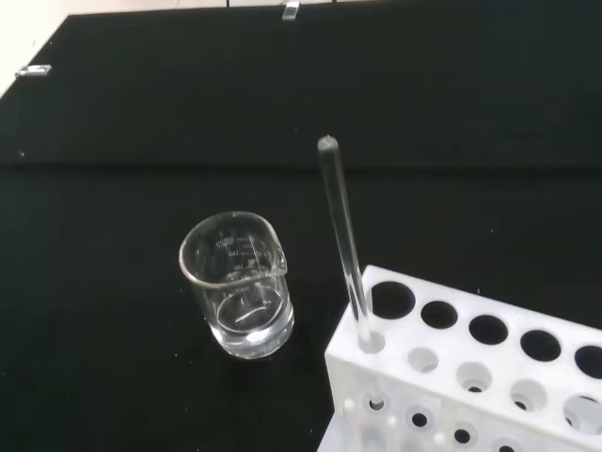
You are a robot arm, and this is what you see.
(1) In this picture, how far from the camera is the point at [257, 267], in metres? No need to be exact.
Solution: about 0.45 metres
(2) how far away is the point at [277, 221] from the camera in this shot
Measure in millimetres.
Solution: about 530 millimetres
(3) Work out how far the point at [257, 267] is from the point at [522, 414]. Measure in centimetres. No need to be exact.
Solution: about 22 centimetres
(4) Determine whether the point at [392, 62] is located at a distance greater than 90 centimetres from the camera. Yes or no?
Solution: no
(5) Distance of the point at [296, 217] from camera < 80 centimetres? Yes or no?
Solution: yes
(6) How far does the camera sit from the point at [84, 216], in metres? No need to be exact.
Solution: about 0.57 metres
